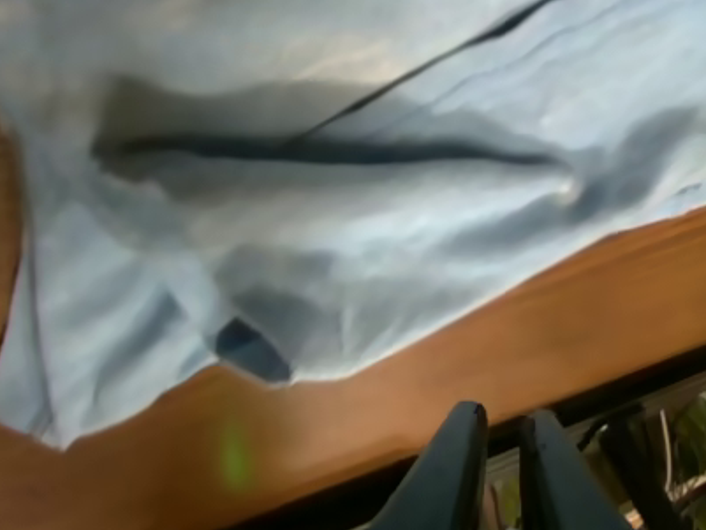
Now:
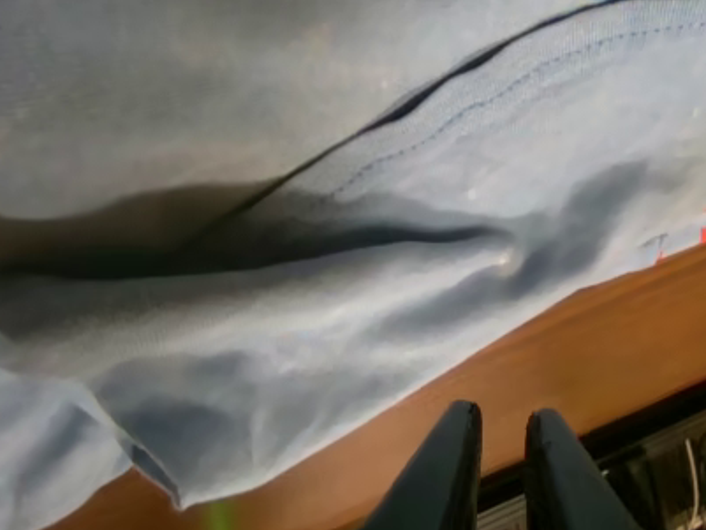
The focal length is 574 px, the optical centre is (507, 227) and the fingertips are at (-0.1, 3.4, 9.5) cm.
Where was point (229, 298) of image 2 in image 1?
[347, 188]
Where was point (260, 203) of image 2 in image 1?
[369, 105]
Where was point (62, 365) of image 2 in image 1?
[205, 234]
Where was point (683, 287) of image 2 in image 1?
[697, 247]
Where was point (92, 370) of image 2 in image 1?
[218, 248]
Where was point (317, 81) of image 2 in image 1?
out of view
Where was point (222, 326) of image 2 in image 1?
[329, 219]
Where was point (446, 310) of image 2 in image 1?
[512, 231]
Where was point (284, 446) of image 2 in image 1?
[367, 343]
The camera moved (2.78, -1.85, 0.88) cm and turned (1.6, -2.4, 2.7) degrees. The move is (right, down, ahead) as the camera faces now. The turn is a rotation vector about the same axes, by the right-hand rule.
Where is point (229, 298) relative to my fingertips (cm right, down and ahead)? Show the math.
Same point in image 1: (347, 188)
Lens distortion: small
With the camera's turn undone = (347, 188) rotated by (-1.6, 2.4, -2.7) degrees = (372, 211)
Disparity in x = 372 - 229 = 143 px
Pixels from centre = 372 - 507 = -135 px
Depth = (focal length * move right - pixels from centre * move ahead) / disparity = (574 * 2.78 - (-135) * 0.88) / 143 = (1595.72 - (-118.8)) / 143 = 1714.52 / 143 = 12.0 cm
Right of the camera = (x - centre x) * depth / focal length = (229 - 507) * 12.0 / 574 = -5.8 cm
Down from the camera = (y - centre y) * depth / focal length = (298 - 227) * 12.0 / 574 = 1.5 cm
From the fingertips = (right, down, depth) - fingertips = (-5.8, 1.5, 12.0) - (-0.1, 3.4, 9.5) = (-5.7, -1.9, 2.5) cm
Between the fingers? no
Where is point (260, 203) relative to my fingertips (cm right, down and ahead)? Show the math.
Same point in image 1: (369, 105)
Lens distortion: small
With the camera's turn undone = (369, 105) rotated by (-1.6, 2.4, -2.7) degrees = (390, 129)
Disparity in x = 390 - 260 = 130 px
Pixels from centre = 390 - 507 = -117 px
Depth = (focal length * move right - pixels from centre * move ahead) / disparity = (574 * 2.78 - (-117) * 0.88) / 130 = (1595.72 - (-102.96)) / 130 = 1698.68 / 130 = 13.1 cm
Right of the camera = (x - centre x) * depth / focal length = (260 - 507) * 13.1 / 574 = -5.6 cm
Down from the camera = (y - centre y) * depth / focal length = (203 - 227) * 13.1 / 574 = -0.5 cm
From the fingertips = (right, down, depth) - fingertips = (-5.6, -0.5, 13.1) - (-0.1, 3.4, 9.5) = (-5.5, -3.9, 3.6) cm
Between the fingers? no
